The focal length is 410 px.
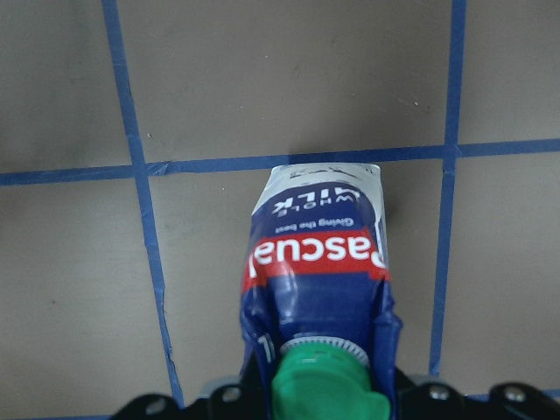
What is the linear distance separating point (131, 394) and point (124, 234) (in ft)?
0.53

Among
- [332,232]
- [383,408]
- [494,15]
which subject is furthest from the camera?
[494,15]

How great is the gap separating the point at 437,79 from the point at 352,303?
22.5 cm

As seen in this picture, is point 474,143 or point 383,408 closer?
point 383,408

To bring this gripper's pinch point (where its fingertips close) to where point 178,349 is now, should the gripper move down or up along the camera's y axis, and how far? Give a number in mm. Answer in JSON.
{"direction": "down", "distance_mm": 67}

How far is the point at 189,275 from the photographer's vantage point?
1.116ft

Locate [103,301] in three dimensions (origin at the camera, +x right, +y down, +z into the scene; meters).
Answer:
(-0.152, 0.078, 0.348)

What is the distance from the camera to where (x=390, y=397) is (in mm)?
123

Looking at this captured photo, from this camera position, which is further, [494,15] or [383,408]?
[494,15]

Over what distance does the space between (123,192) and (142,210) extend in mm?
19

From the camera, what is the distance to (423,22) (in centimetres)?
27.9

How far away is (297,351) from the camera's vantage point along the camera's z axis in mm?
122

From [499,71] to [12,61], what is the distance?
34.6 cm

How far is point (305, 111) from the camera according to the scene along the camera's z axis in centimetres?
29.8

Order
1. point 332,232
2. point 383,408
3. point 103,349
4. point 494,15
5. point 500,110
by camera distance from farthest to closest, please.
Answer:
point 103,349, point 500,110, point 494,15, point 332,232, point 383,408

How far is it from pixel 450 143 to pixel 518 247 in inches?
4.26

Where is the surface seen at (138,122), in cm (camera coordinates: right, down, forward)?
(-10.5, -6.5, 30.0)

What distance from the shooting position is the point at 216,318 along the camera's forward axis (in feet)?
1.16

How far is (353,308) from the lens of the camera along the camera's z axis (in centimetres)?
12.4

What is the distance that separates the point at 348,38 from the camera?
0.28 m

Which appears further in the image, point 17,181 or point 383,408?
point 17,181

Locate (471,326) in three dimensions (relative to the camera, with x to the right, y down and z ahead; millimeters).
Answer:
(166, 103, 357)

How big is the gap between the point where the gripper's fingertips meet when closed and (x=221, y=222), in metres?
0.18

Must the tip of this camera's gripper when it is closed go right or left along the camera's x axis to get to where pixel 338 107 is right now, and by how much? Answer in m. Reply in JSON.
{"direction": "right", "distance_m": 0.029}

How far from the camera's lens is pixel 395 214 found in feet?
1.06

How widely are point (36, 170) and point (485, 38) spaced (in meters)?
0.34

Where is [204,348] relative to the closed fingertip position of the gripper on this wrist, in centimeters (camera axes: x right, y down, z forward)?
(-8.1, 6.6, 20.4)
